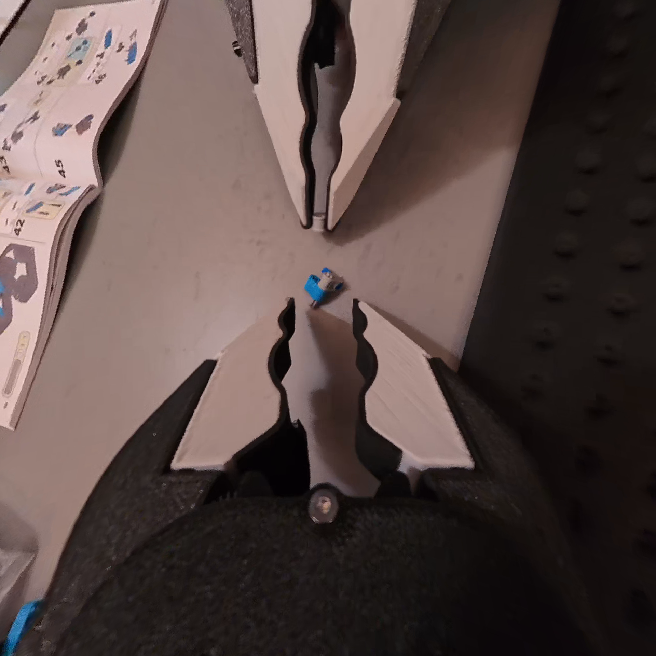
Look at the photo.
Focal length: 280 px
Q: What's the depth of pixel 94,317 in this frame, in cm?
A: 20 cm
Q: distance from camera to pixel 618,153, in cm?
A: 13 cm
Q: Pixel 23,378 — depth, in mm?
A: 194 mm
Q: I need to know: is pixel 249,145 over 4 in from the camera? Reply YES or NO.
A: YES
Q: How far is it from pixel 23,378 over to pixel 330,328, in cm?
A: 22 cm
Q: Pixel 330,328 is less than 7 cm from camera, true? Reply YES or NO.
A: NO
